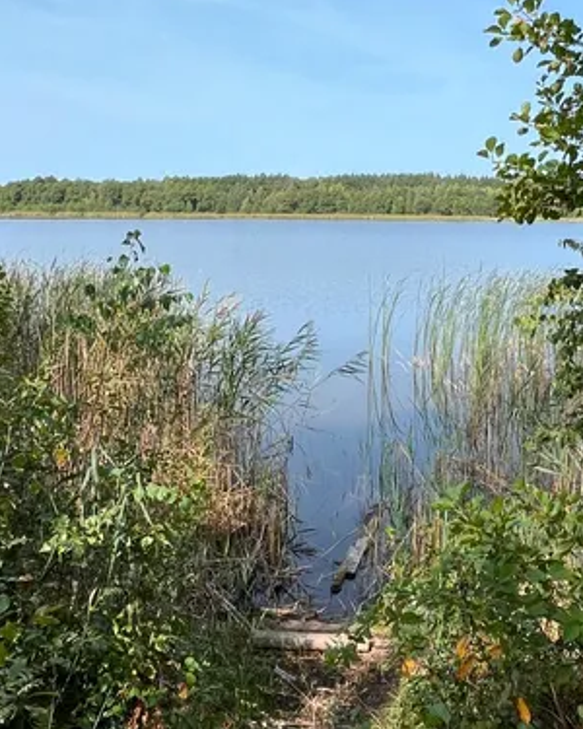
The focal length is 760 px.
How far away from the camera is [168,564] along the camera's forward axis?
2.37 m

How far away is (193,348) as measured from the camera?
5.42 meters

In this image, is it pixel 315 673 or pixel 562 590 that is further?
pixel 315 673

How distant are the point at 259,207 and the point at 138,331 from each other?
40.0m

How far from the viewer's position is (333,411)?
27.9 ft

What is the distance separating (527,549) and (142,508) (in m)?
1.08

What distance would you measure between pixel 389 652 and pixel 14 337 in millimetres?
2674

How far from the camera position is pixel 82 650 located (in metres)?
1.97

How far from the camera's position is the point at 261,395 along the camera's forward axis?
215 inches

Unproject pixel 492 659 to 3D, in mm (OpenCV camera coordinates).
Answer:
(465, 669, 1790)

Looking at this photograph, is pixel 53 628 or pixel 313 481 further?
pixel 313 481

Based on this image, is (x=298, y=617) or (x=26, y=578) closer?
(x=26, y=578)

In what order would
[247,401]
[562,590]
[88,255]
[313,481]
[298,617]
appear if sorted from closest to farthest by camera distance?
1. [562,590]
2. [298,617]
3. [247,401]
4. [313,481]
5. [88,255]

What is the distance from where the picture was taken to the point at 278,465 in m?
5.58

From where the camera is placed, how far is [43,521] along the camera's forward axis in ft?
7.11

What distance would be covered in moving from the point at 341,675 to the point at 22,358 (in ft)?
10.5

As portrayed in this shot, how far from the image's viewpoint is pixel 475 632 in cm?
185

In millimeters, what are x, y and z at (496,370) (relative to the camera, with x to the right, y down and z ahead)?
(1738, 34, 6362)

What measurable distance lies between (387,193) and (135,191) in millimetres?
13116

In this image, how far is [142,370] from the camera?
181 inches

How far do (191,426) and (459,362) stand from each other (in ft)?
10.6

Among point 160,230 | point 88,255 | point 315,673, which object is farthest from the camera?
point 160,230

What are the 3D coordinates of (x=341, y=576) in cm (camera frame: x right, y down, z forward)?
(33, 135, 507)
